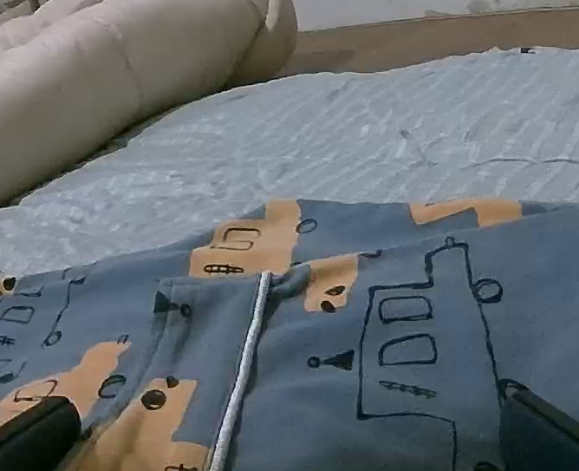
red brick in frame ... no
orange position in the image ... no orange in view
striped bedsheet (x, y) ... column 543, row 118
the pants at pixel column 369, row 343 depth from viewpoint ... 0.187 m
